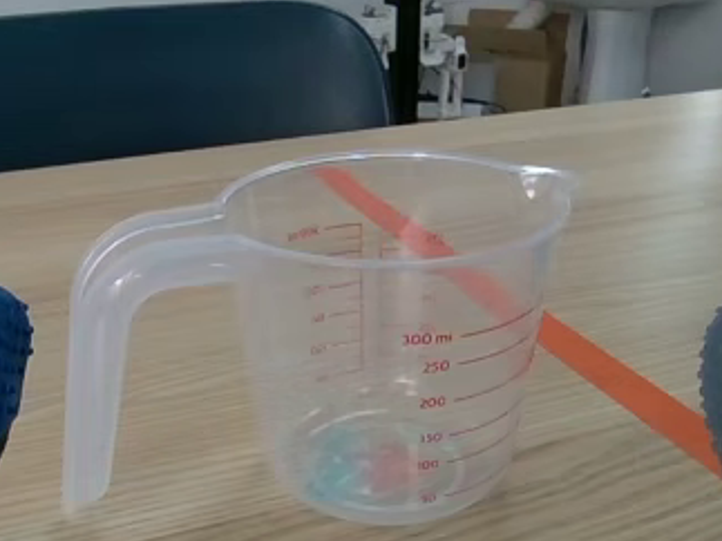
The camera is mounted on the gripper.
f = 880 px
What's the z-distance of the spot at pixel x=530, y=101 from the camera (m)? 2.649 meters
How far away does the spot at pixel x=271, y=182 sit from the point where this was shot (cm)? 25.8 centimeters
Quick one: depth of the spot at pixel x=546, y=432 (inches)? 11.5 inches
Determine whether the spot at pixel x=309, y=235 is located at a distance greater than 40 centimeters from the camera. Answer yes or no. no
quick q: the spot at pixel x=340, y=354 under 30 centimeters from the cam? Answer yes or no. yes
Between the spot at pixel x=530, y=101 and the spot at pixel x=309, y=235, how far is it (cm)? 247.7 centimeters
